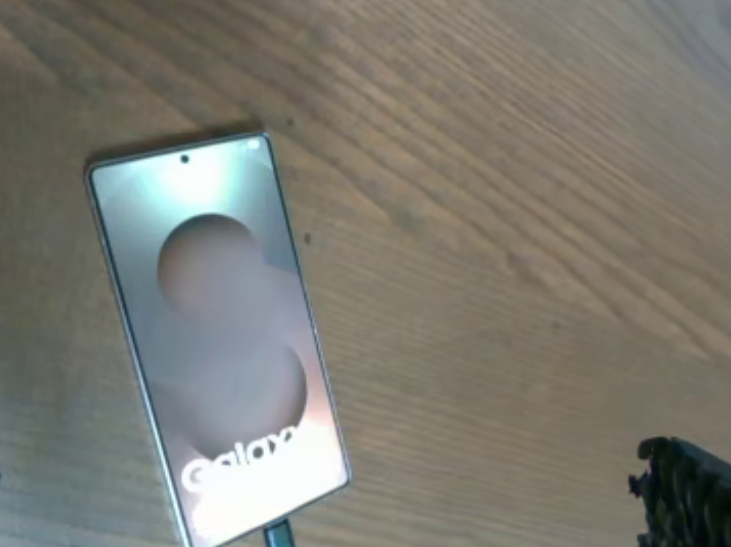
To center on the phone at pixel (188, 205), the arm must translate left.
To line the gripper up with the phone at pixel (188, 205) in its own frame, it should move 0.06 meters to the left and 0.03 meters down.
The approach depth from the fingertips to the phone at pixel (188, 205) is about 0.17 meters.
